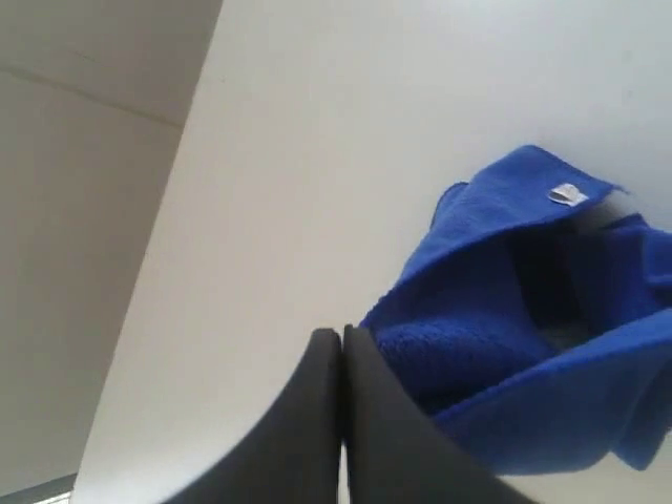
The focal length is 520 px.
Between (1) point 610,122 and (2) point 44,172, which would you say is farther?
(2) point 44,172

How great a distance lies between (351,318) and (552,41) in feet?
0.90

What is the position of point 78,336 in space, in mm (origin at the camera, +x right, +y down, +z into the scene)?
(-348, 147, 710)

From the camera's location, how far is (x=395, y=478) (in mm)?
64

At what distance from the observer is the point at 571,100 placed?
374 millimetres

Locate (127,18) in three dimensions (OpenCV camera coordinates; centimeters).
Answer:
(-26.6, -27.1, 67.3)

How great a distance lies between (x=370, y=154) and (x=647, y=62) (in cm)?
21.8

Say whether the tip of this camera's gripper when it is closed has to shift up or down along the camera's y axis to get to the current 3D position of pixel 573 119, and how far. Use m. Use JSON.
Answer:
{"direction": "up", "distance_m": 0.110}

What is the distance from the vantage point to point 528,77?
1.295 ft

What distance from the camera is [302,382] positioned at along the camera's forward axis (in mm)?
90

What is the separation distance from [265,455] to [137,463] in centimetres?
61.9

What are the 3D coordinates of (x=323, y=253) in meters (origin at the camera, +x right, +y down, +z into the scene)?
(-0.010, 0.023, 0.484)

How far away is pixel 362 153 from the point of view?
47.4 cm

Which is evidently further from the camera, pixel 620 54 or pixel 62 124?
pixel 62 124

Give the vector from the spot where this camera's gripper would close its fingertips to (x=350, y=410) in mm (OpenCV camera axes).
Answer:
(1, -1, -31)

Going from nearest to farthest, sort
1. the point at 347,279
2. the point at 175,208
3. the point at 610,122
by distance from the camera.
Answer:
the point at 610,122 → the point at 347,279 → the point at 175,208

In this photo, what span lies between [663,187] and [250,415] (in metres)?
0.40

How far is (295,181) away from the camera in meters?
0.52

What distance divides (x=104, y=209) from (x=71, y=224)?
0.05 meters

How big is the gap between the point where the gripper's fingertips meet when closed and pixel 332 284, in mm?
355

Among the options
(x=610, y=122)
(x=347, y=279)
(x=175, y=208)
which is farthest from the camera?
(x=175, y=208)

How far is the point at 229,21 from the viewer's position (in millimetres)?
609

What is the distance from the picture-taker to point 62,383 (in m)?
0.71

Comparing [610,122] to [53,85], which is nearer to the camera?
[610,122]

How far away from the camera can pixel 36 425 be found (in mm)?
688

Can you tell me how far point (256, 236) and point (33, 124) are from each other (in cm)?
32.0

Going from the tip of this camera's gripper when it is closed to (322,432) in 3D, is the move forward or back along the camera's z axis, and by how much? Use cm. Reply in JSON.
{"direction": "back", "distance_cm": 4.3}
